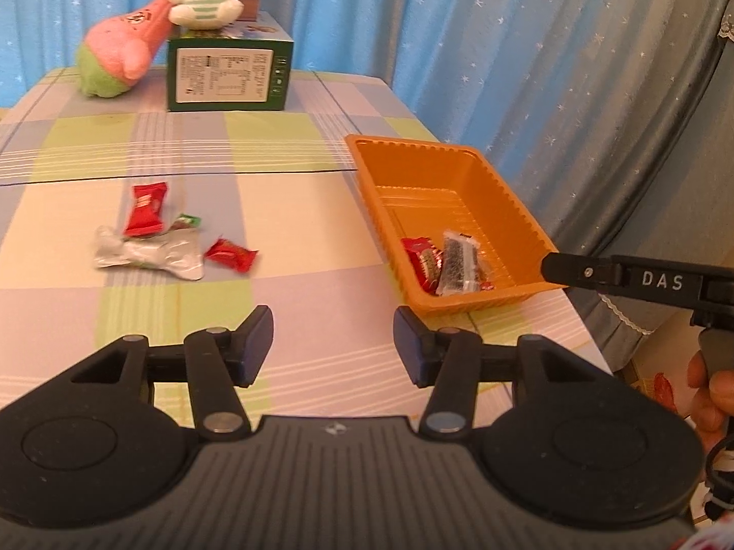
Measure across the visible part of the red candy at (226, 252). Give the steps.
Actual span ≈ 4.4 cm
Edges: (212, 246), (252, 263)
Span in pixels = √((252 - 212)² + (263 - 246)²) = 43 px
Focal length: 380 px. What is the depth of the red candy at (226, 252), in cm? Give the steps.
Distance from the camera = focal length × actual span / span in pixels = 380 × 4.4 / 43 = 38.9 cm
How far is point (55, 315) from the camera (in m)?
0.277
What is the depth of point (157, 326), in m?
0.304
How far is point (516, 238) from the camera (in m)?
0.450
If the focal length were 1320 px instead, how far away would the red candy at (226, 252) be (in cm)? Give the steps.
Distance from the camera = focal length × actual span / span in pixels = 1320 × 4.4 / 43 = 135.1 cm
